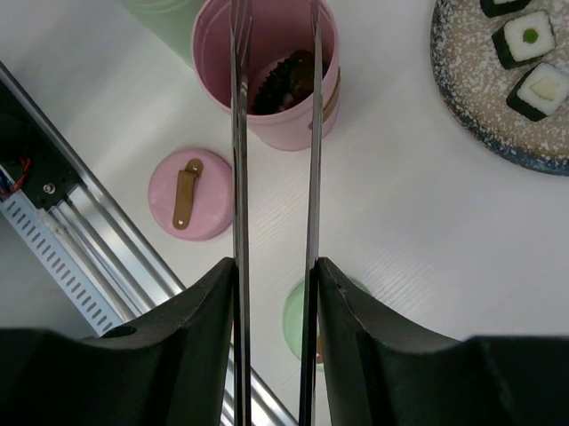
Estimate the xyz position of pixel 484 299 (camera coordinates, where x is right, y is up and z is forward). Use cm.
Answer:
(21.3, -8.9, 36.7)

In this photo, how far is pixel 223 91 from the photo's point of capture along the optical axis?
0.969ft

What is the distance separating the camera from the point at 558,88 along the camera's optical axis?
32.2cm

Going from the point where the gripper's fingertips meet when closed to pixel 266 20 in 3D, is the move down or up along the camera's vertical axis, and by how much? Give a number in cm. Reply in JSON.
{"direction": "up", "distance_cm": 19.0}

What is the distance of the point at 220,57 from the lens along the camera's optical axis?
0.962 feet

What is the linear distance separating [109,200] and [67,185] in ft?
0.188

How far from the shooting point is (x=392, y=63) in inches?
14.69

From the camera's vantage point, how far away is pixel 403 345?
6.1cm

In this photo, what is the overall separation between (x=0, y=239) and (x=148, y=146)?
24.8 cm

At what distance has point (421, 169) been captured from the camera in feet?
1.223

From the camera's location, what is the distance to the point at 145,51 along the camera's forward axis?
419 mm

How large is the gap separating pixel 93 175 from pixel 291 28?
301 mm

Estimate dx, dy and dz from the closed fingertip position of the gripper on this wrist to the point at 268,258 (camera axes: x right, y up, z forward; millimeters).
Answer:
(-14, -29, 256)

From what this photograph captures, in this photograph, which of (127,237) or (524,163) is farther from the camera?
(127,237)

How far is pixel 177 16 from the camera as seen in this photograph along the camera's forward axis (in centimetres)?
28.3

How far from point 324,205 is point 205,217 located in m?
0.134

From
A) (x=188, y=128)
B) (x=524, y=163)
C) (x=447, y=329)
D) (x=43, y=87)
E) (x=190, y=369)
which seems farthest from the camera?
(x=43, y=87)

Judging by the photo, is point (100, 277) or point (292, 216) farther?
point (100, 277)

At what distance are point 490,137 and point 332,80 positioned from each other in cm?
19.5

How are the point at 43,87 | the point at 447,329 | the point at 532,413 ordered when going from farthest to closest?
the point at 43,87 > the point at 447,329 > the point at 532,413

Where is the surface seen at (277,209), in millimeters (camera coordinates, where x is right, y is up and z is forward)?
(-7, 8, 401)

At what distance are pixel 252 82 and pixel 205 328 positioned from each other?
13.94 inches

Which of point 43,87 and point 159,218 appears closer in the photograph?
point 159,218

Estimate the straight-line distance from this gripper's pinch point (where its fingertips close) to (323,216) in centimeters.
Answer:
24.8

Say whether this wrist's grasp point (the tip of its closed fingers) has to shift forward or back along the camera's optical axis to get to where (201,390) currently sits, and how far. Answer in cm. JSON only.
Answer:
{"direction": "back", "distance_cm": 6.9}

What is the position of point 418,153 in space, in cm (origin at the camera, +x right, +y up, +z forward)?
(14.4, 6.7, 37.3)

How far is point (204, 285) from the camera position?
107mm
